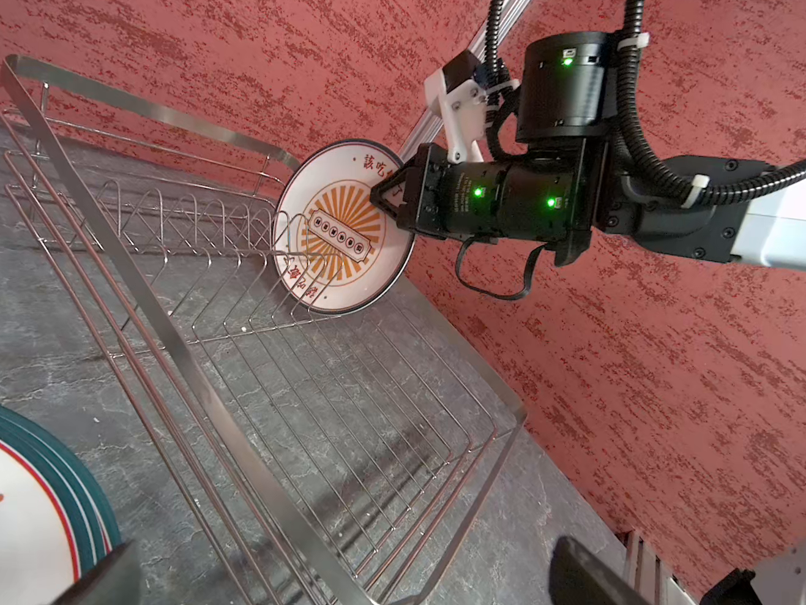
Which is closer to your fingertips, the plate seen at 344,248 or the dish rack seen at 332,438? Answer in a sentence. -> Between the plate seen at 344,248 and the dish rack seen at 332,438, the closer to the fingers is the dish rack.
